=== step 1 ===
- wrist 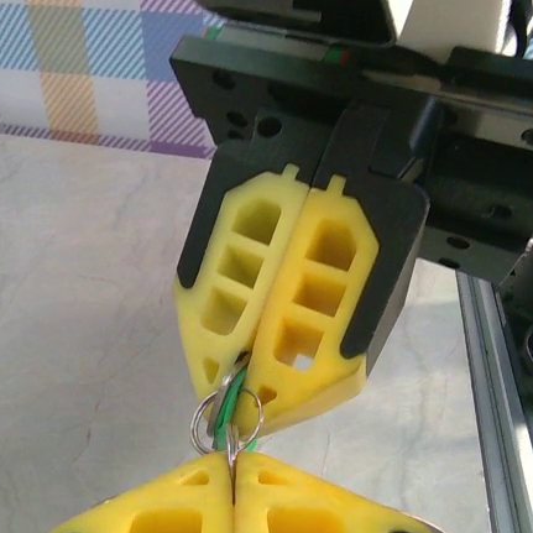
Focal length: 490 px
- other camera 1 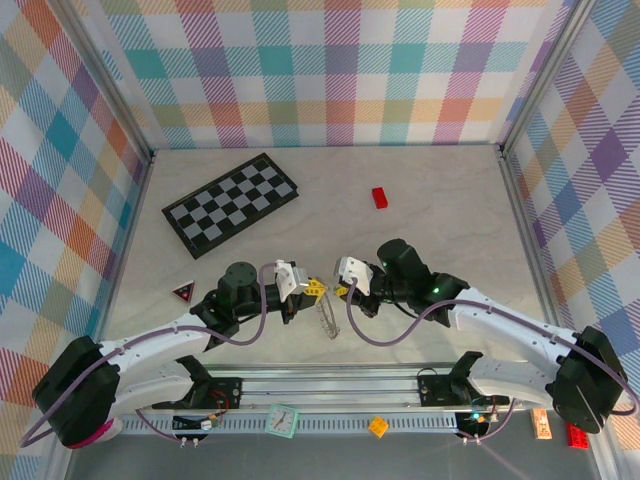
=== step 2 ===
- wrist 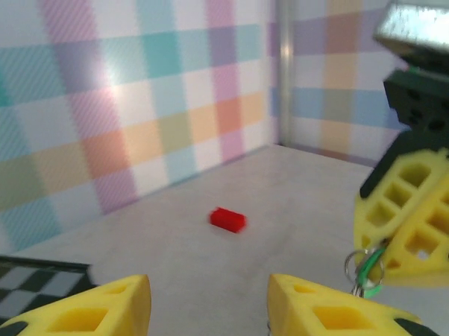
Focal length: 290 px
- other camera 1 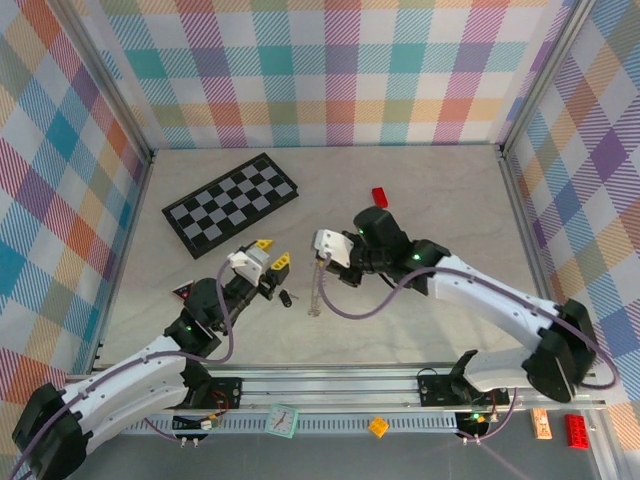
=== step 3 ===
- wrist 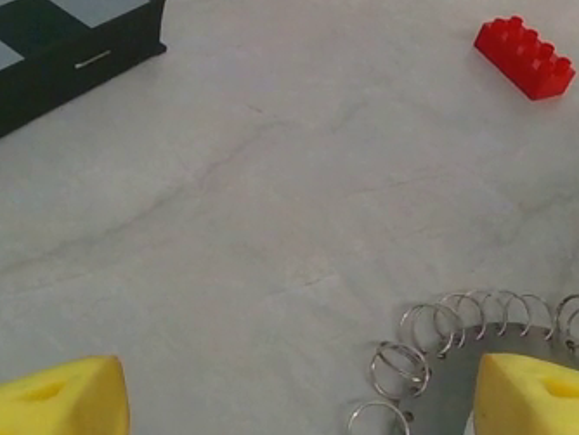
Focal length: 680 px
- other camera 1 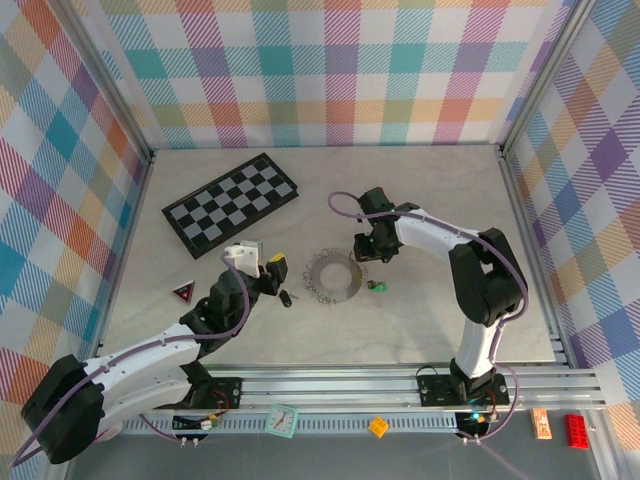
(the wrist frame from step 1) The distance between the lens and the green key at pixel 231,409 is 113 mm.
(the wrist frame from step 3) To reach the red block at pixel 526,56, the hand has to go right.
